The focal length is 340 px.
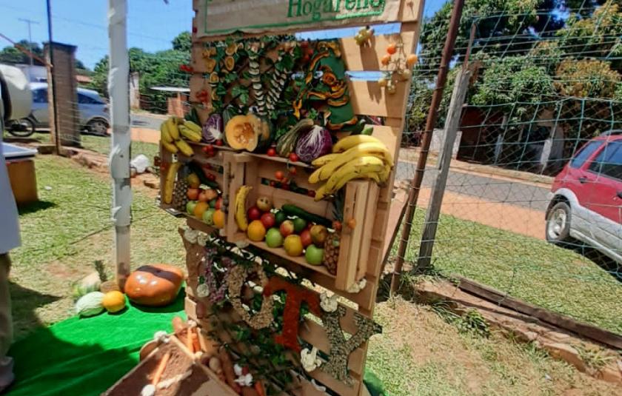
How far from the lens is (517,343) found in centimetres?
256

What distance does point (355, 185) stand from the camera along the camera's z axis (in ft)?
3.98

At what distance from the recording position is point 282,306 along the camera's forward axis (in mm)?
1726

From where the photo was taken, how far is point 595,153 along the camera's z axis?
4.16 meters

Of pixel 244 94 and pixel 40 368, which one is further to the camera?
pixel 40 368

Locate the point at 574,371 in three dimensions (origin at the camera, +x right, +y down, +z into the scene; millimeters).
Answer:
(1856, 1218, 2367)

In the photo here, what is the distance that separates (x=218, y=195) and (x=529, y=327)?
8.24 ft

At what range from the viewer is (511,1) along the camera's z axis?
11008 mm

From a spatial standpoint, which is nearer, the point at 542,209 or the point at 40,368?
the point at 40,368

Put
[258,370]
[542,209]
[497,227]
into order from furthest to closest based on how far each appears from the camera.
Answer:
1. [542,209]
2. [497,227]
3. [258,370]

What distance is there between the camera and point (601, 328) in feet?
8.62

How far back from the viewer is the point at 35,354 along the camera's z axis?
7.00 feet

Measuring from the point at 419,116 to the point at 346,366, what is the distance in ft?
10.2

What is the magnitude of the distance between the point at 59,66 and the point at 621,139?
8895 mm

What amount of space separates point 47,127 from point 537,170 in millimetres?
14607

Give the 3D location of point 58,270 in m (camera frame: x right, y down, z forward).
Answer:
(-2.29, 0.66, 3.05)

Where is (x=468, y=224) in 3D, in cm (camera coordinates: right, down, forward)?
(248, 42, 532)

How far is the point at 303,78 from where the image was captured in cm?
146

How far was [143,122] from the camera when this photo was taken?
12797 millimetres

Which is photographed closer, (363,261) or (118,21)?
(363,261)

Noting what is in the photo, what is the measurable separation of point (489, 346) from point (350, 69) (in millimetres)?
2349

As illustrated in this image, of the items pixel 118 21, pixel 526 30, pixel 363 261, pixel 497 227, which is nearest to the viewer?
pixel 363 261

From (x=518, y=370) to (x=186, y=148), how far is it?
104 inches
